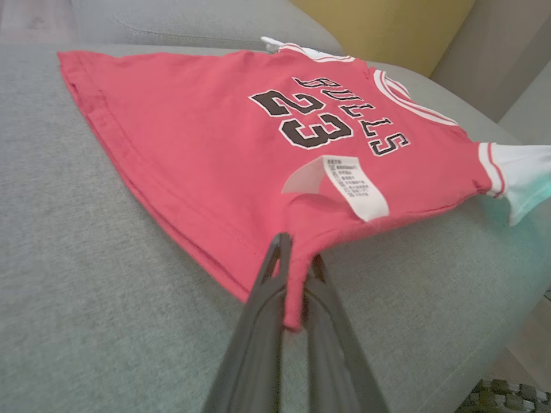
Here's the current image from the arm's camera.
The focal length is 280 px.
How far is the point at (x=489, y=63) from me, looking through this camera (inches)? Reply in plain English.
The point at (x=489, y=63) sits about 29.8in away.

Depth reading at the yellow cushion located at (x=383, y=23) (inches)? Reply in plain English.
The yellow cushion located at (x=383, y=23) sits about 27.3in away.

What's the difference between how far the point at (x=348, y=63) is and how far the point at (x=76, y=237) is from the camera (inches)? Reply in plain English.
Something like 11.5in.

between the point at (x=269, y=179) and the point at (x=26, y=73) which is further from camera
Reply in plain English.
I think the point at (x=26, y=73).

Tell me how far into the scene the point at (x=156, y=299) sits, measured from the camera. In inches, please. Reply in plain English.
Approximately 5.8in.

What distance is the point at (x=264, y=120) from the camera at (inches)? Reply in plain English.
About 10.4in.

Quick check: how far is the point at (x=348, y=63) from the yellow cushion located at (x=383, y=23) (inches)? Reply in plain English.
It's about 14.5in.

